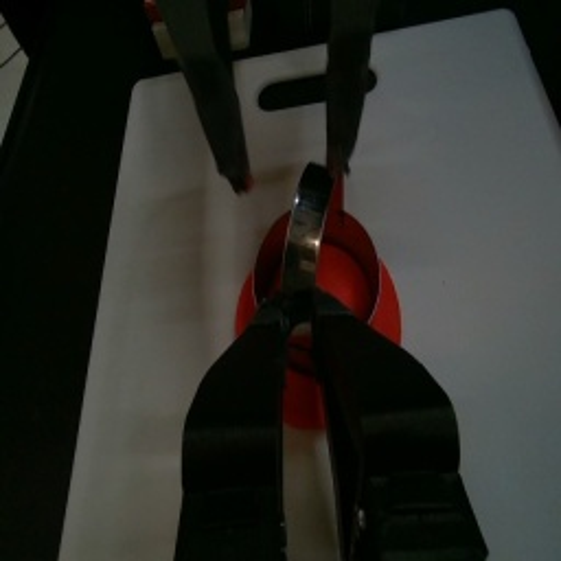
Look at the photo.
Between the surface at (406, 176) and the surface at (257, 53), the one that comes first in depth is the surface at (406, 176).
The distance from the white cutting board at (156, 266) to the surface at (310, 82) is 124 millimetres.
The estimated distance from the surface at (406, 176) to the surface at (9, 299) is 224 millimetres.
Between the surface at (134, 220) and the surface at (498, 288), the lens is nearest to the surface at (498, 288).
From where the picture was taken, the surface at (445, 259) is about 168 millimetres away.
The white cutting board at (156, 266) has a depth from the camera of 186 millimetres.
From where the picture was taken, the surface at (9, 299) is about 188 millimetres away.
